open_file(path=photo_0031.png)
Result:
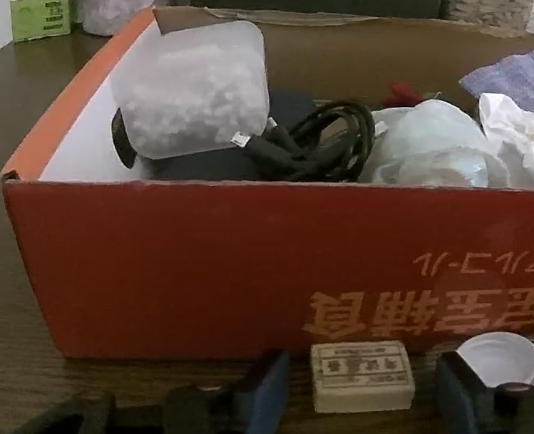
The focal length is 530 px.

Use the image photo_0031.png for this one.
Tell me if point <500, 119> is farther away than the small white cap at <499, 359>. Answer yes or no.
Yes.
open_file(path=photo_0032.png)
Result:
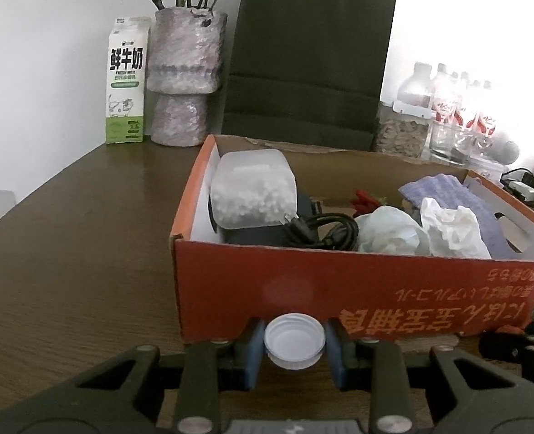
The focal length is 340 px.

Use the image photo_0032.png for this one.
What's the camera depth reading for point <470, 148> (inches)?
24.4 inches.
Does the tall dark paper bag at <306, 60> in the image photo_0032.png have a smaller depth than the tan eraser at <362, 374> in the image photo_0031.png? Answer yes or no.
No.
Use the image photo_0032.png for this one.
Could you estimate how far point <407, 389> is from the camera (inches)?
2.6 inches.
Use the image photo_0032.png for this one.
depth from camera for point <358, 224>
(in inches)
9.7 inches.
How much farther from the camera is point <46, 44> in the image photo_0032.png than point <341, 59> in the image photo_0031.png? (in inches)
9.2 inches.
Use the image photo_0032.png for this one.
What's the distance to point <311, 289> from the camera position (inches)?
6.7 inches.
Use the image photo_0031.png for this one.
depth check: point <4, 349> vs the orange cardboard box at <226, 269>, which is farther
Point <4, 349>.
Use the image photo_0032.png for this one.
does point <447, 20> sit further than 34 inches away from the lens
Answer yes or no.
No.
